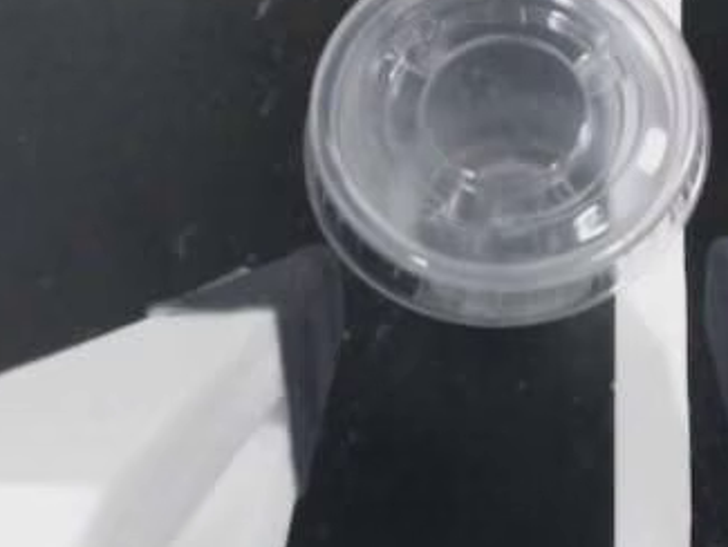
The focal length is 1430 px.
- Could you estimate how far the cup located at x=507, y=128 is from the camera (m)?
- approximately 0.17 m
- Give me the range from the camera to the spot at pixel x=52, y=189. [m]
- approximately 0.19 m
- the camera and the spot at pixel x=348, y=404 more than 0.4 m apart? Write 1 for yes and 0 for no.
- 0
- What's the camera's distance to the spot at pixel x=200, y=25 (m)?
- approximately 0.20 m
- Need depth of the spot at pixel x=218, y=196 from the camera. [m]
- approximately 0.19 m
